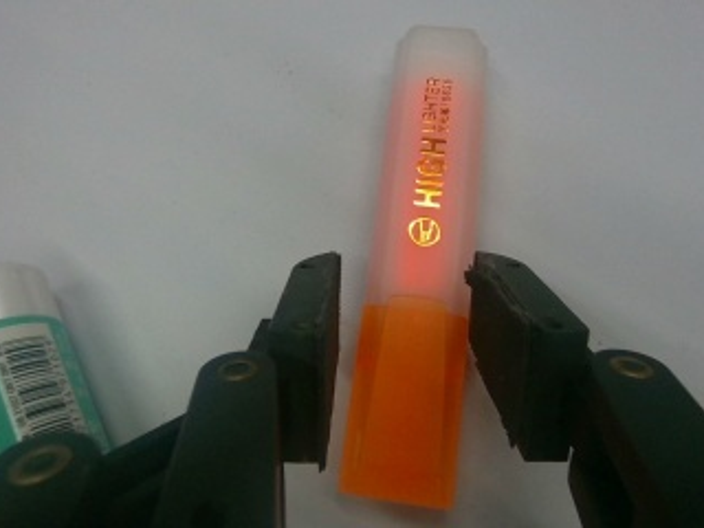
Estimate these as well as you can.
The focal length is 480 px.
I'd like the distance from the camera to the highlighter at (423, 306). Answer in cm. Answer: Approximately 10.0 cm.
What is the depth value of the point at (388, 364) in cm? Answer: Approximately 9.7 cm.
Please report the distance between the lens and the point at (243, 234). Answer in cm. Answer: Approximately 12.5 cm.
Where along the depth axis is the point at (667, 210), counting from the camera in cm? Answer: Approximately 11.7 cm.
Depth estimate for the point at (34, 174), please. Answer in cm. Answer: Approximately 13.5 cm.
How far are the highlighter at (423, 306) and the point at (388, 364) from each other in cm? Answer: Approximately 1.4 cm.
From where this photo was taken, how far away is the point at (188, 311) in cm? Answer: Approximately 11.9 cm.
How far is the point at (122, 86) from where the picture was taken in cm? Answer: Approximately 14.3 cm.
